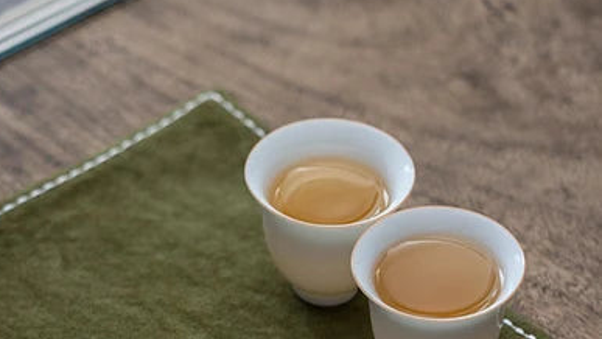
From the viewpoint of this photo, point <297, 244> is 853 millimeters away.
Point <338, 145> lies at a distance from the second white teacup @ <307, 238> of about 44 millimeters.
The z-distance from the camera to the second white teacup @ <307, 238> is 849 millimeters.
